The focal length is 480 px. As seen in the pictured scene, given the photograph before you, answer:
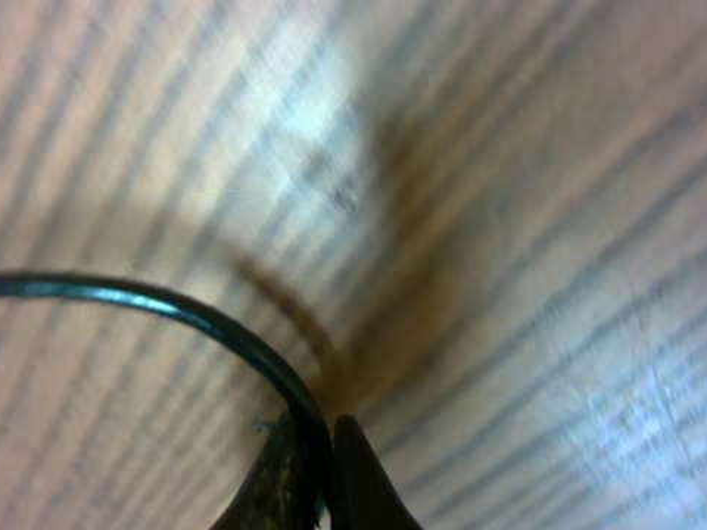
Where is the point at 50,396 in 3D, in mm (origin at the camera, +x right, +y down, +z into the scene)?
(-73, 32, 111)

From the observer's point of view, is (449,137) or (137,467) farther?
(137,467)

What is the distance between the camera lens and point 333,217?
0.090 m

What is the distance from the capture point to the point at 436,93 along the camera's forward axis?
0.269ft

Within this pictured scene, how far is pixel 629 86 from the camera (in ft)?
0.256

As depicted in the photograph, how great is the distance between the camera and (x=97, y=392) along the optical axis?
0.357ft

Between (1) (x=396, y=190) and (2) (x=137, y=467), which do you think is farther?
(2) (x=137, y=467)

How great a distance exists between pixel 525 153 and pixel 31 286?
0.104 m

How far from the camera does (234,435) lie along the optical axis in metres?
0.107

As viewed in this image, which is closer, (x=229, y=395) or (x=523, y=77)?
(x=523, y=77)

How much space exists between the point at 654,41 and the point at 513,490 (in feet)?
0.284

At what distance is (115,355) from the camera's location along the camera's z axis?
4.14 inches

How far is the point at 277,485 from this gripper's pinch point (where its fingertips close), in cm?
3.2

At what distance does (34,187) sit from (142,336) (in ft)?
0.127

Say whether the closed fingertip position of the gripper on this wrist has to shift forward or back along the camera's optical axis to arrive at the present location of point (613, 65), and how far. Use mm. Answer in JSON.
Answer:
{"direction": "back", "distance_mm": 17}

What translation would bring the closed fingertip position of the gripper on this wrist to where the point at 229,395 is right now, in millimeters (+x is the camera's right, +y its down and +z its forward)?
(-22, -6, 9)

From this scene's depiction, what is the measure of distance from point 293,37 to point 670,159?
2.61 inches

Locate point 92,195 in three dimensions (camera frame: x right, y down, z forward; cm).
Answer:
(-5.4, -1.4, 9.5)

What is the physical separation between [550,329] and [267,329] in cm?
5.5

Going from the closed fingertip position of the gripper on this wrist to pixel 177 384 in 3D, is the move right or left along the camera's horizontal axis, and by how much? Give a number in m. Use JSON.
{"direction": "left", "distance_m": 0.035}

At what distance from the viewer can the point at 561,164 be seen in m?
0.083

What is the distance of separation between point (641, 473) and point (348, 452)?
0.205ft

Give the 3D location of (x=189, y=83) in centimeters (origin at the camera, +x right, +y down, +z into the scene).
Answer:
(-3.1, -3.4, 8.7)

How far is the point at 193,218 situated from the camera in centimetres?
9.4

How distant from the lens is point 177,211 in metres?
0.094
